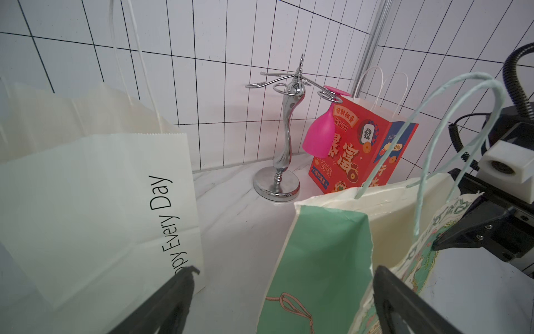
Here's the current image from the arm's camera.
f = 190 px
the bag located at (101, 231) left-right relation to gripper:
left
jaw tips to the bag located at (101, 231) forward along the approach axis (inches):
2.4
